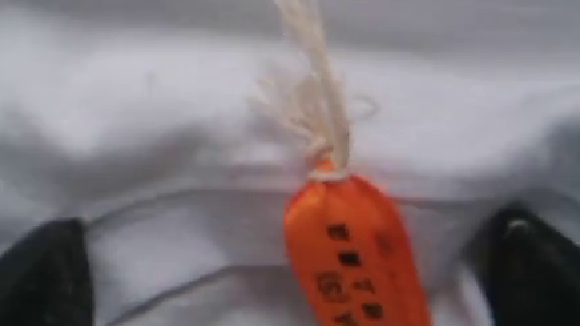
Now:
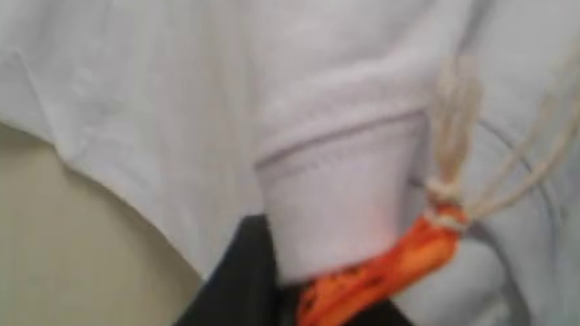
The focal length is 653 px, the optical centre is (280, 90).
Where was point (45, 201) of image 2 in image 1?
out of view
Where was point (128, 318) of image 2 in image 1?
out of view
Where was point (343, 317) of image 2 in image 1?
on the gripper
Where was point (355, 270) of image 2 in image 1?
on the gripper
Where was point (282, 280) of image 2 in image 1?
on the gripper
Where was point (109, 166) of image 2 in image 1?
out of view
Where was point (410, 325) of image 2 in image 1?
on the gripper
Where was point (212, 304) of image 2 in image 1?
on the gripper
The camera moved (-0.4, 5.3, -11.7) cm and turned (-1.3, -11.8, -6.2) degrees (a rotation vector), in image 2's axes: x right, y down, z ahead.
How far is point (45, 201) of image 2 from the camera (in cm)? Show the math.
Same point in image 1: out of view, so can't triangulate
Estimated depth ≈ 28.2 cm
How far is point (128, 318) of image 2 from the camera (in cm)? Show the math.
Same point in image 1: out of view, so can't triangulate
Estimated depth ≈ 28.7 cm
